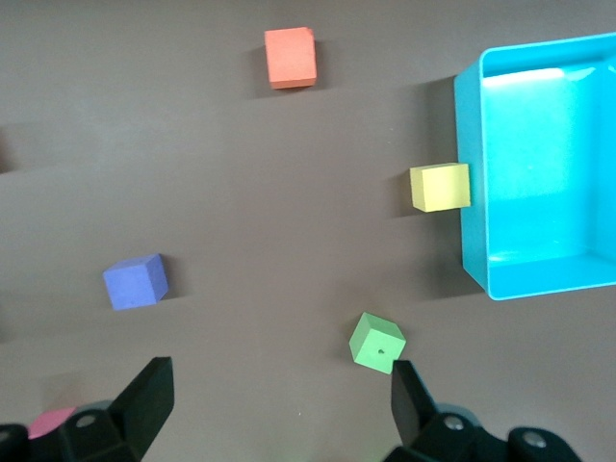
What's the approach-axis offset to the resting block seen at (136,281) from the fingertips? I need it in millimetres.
358
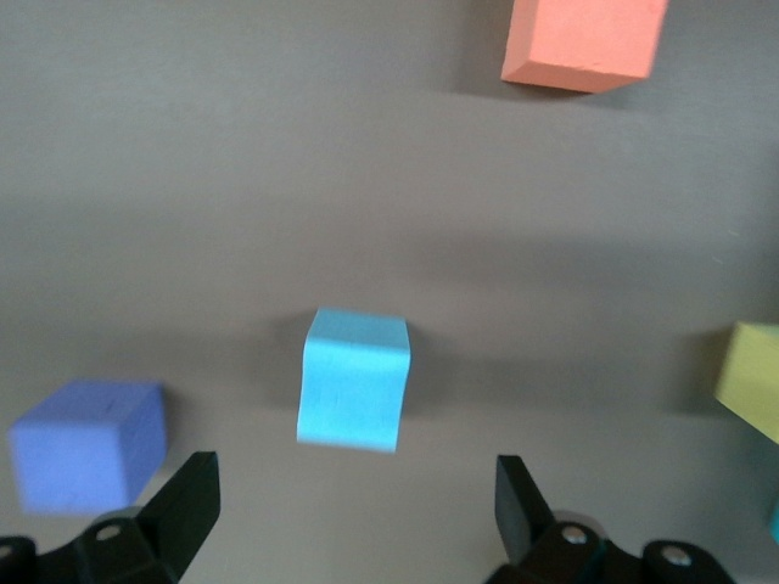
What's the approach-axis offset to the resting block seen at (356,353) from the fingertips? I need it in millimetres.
103
